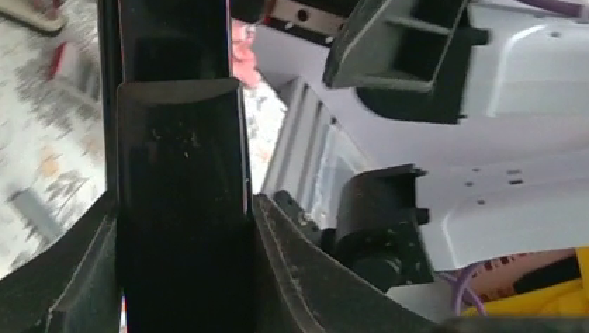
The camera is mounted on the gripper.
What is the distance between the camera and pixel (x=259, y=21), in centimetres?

26.9 cm.

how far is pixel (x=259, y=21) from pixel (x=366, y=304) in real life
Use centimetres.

My estimate is 20.5 cm.

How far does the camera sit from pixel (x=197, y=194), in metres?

Looks like 0.120 m.

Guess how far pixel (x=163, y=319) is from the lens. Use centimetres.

About 12.0 cm from the camera.

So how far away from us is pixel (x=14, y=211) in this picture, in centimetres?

I'd estimate 35.3 cm.

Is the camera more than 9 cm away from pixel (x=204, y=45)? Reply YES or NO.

YES

